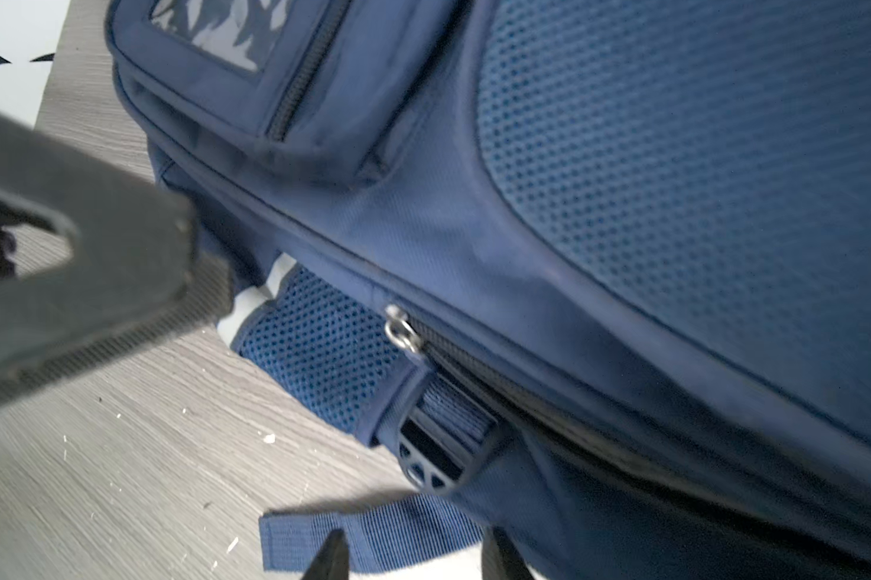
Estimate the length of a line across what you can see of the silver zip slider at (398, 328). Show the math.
Actual size: about 1.8 cm
Edges: (386, 307), (418, 361)
Size in pixels = sqrt((418 - 386)^2 + (361 - 307)^2) = 63 px
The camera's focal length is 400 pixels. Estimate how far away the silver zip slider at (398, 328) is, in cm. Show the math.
Distance = focal length * actual size / size in pixels = 400 * 1.8 / 63 = 11.4 cm
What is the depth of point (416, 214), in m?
0.11
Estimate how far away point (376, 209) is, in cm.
11.4
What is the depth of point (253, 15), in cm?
14.9
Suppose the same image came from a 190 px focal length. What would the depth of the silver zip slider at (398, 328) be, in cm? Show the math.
Distance = focal length * actual size / size in pixels = 190 * 1.8 / 63 = 5.4 cm
